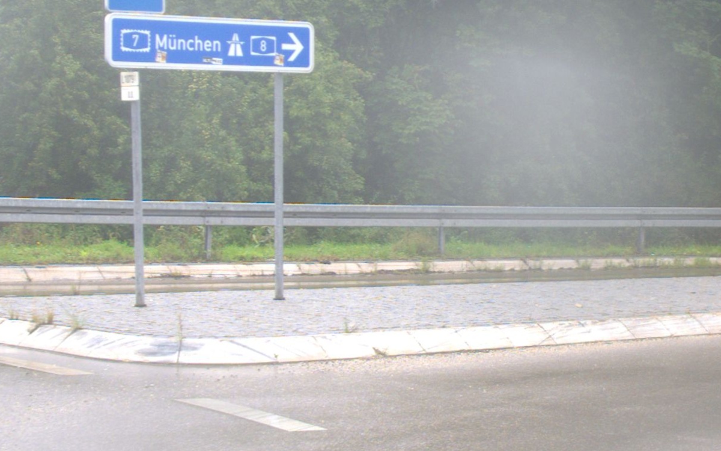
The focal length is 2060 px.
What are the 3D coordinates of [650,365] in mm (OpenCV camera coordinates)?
(2302, 1108, 16457)

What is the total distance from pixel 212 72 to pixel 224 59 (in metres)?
0.17

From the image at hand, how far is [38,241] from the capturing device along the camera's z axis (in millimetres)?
17594

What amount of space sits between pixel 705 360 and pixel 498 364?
74.2 inches

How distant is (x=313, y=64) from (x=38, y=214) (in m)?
2.90

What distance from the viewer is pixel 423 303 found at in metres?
18.6

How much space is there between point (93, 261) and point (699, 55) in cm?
2102

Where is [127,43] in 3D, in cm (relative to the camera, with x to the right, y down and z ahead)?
(-198, -153, 1743)

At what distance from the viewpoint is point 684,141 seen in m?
37.1

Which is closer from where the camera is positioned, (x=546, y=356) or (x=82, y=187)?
(x=546, y=356)

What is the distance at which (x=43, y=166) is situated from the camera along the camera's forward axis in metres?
17.7

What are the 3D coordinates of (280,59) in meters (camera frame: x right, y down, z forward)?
(-0.72, -1.47, 18.35)

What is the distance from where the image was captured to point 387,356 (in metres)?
15.6

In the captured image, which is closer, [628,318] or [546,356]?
[546,356]

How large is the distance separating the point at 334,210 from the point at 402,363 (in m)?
3.09

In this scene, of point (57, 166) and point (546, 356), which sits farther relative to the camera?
point (57, 166)

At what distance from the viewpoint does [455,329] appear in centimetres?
1664

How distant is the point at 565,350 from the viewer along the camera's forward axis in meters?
16.8

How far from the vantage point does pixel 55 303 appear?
1762cm

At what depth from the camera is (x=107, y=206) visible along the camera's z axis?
1777 centimetres

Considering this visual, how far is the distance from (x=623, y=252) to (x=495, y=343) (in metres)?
15.3
